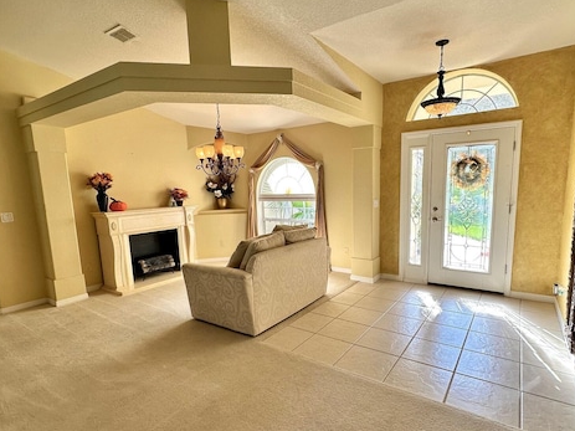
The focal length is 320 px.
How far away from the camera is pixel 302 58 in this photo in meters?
3.69

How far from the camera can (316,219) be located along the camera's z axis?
5546mm

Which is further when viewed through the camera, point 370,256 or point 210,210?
point 210,210

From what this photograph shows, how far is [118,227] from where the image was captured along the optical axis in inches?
185

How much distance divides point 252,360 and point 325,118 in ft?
9.58

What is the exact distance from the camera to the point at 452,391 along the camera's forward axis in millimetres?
2093

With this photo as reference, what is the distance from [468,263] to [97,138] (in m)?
5.65

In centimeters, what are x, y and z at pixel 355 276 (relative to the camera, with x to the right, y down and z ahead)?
(108, 96, 479)

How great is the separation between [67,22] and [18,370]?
3361 mm

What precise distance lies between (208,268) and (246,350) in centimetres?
91

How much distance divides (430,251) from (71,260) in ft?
16.1

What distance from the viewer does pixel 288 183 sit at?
244 inches

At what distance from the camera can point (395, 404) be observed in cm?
200

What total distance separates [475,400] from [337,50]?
11.6 ft

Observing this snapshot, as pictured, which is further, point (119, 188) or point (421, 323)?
point (119, 188)

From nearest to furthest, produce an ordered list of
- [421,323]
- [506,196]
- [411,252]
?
1. [421,323]
2. [506,196]
3. [411,252]

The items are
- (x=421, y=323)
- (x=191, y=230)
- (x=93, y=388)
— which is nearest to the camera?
(x=93, y=388)

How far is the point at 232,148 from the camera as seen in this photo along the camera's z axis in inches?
177

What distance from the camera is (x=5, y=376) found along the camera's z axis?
2584 mm

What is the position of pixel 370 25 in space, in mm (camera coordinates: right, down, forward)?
(800, -1777, 3038)

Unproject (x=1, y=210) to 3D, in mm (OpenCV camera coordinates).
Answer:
(-3434, -40, 4014)

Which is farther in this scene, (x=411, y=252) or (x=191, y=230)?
(x=191, y=230)

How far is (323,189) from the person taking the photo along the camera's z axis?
5479mm
